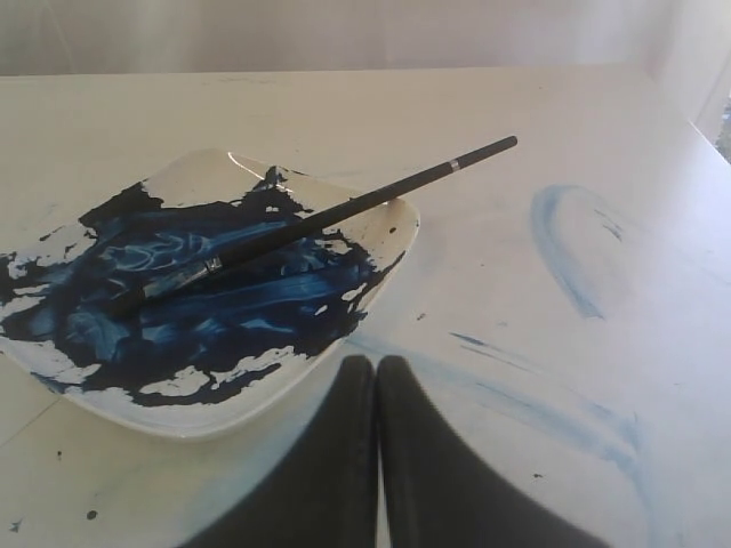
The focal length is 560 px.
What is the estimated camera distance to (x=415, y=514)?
0.214 ft

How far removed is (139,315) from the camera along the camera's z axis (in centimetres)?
35.1

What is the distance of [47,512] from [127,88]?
547mm

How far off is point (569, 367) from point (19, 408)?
0.299 m

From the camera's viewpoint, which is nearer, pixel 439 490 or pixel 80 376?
pixel 439 490

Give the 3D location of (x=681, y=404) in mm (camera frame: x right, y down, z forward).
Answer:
(162, 79, 291)

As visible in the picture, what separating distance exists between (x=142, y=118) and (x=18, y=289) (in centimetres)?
28.7

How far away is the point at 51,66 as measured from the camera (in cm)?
83.2

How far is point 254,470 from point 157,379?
0.263 feet

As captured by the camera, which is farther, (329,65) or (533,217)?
(329,65)

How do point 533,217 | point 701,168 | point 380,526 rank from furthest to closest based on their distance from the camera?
point 701,168
point 533,217
point 380,526

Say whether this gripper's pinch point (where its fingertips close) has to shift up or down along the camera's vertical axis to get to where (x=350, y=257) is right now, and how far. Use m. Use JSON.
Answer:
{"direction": "up", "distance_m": 0.029}

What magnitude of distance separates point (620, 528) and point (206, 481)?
0.610 feet

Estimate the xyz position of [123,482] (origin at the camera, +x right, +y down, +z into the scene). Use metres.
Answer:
(-0.114, 0.110, 0.268)

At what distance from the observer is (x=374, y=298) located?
34.7 cm

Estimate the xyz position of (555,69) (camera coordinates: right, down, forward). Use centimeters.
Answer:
(22.9, -21.8, 68.0)

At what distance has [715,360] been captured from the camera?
1.029 feet

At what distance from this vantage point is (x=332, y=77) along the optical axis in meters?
0.686

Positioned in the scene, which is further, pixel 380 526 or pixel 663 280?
pixel 663 280

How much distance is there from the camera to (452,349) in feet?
1.069

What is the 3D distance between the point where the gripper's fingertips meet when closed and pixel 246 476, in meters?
0.175

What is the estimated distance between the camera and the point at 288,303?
1.179ft

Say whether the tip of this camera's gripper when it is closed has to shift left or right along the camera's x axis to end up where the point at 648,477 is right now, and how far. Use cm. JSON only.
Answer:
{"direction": "right", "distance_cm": 12.8}

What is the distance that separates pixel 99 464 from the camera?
0.277m

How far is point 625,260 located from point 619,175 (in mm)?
120

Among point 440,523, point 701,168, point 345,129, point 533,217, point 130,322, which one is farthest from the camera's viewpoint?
point 345,129

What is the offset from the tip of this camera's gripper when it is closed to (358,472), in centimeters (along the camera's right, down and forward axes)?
(-0.2, -0.4, -4.3)
